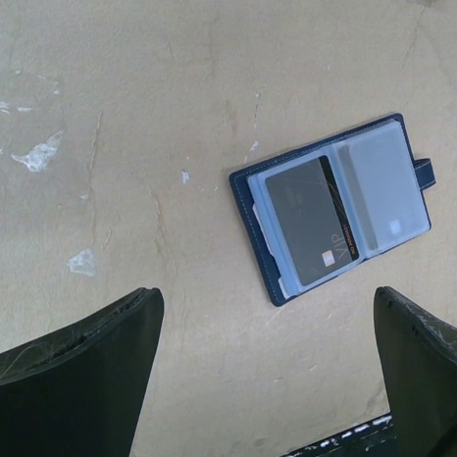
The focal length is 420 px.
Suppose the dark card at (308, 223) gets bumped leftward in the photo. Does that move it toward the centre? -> yes
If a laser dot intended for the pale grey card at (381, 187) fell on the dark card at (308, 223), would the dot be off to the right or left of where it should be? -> left
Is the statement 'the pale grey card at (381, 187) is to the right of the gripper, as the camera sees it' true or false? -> true
